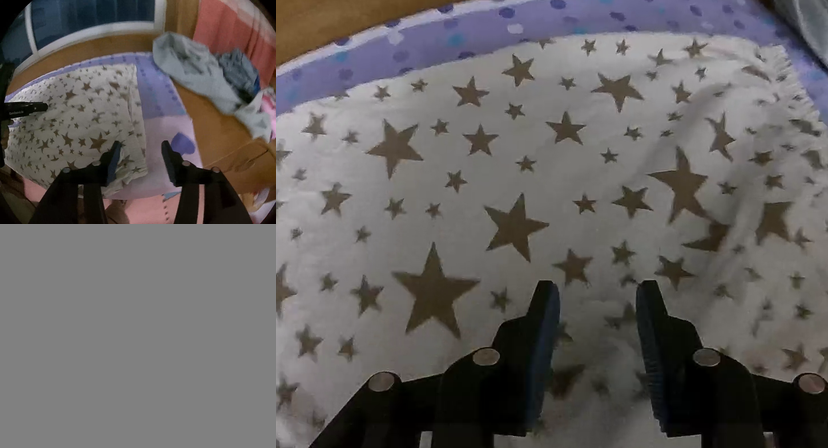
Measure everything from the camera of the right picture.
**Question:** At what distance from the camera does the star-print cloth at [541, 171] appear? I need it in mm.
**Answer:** Approx. 157 mm

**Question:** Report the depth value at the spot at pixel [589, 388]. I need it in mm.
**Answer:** Approx. 121 mm

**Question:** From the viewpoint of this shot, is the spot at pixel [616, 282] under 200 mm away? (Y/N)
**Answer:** Y

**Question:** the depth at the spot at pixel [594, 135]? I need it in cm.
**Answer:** Approx. 16.6 cm

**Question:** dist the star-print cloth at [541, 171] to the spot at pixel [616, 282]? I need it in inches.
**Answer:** Approx. 2.3 in

